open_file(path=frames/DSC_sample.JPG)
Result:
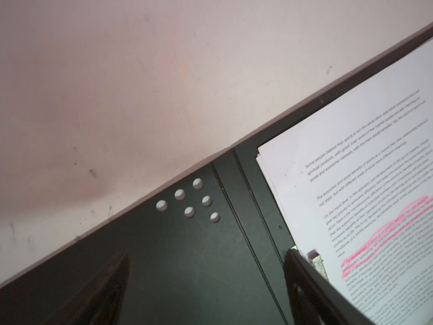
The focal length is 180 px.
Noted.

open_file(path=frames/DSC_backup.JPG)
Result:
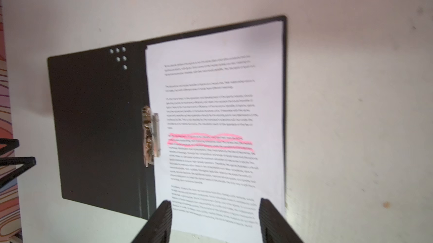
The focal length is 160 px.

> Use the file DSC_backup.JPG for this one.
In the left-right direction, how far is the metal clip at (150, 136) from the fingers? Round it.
About 11 centimetres left, I think.
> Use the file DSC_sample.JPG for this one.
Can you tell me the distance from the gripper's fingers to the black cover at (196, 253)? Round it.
The fingertips are 6 centimetres from the black cover at (196, 253).
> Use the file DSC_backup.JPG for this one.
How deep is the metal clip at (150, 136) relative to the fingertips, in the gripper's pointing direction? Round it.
Close to 19 centimetres.
